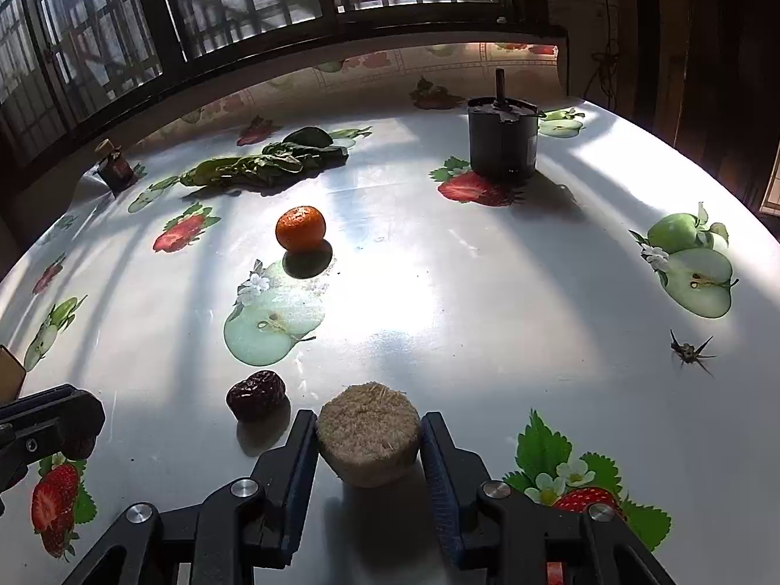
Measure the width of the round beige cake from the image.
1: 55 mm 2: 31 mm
2

